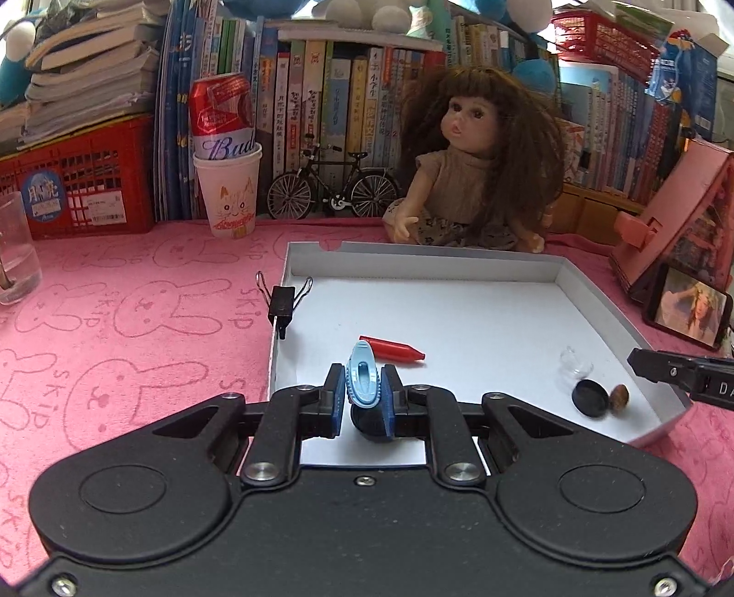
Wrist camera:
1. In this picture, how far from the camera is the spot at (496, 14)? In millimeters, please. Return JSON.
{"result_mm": 351}
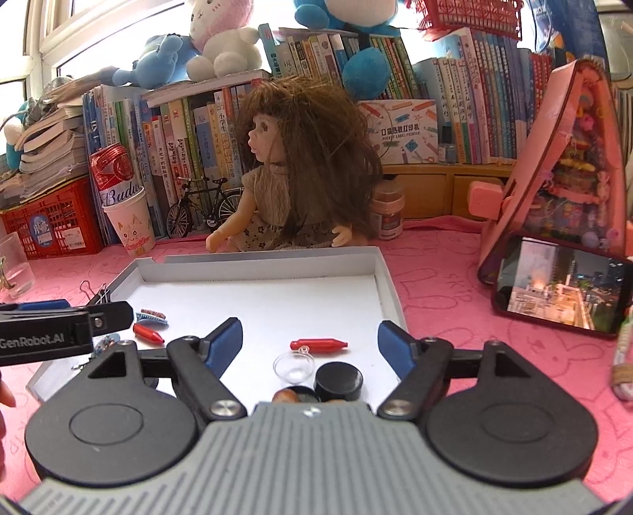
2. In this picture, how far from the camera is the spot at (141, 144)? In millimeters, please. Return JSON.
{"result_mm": 423}
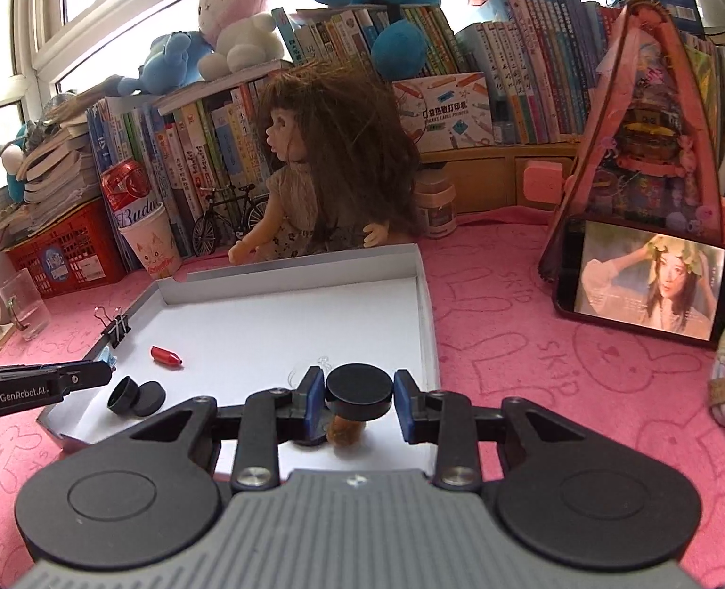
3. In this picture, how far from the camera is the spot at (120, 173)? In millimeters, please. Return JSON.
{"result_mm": 373}
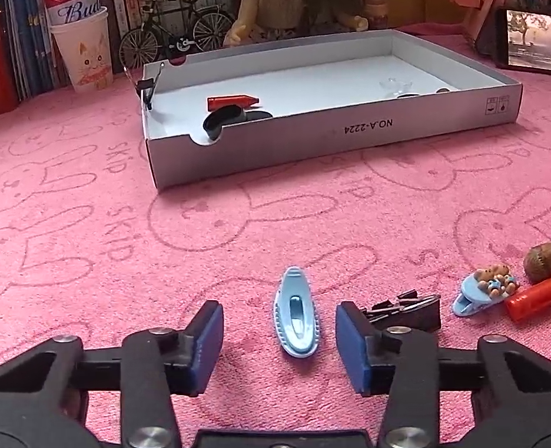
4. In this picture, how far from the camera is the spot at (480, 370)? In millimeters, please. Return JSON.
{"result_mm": 89}
